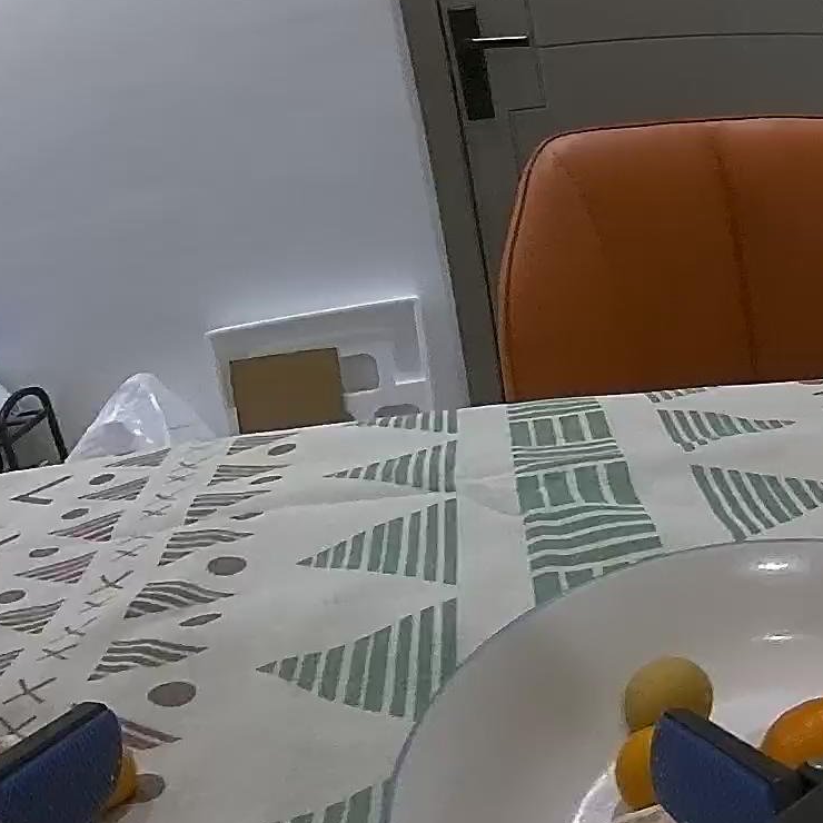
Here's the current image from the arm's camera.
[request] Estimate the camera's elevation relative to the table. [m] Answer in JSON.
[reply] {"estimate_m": 0.183}
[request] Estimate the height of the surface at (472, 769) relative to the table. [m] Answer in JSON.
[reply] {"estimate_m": 0.026}
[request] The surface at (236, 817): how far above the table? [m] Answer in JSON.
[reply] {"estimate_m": 0.000}
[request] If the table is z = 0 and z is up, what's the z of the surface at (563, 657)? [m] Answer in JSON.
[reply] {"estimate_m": 0.027}
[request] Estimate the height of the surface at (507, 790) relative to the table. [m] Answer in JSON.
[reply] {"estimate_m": 0.018}
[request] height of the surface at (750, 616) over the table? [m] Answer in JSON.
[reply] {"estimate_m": 0.023}
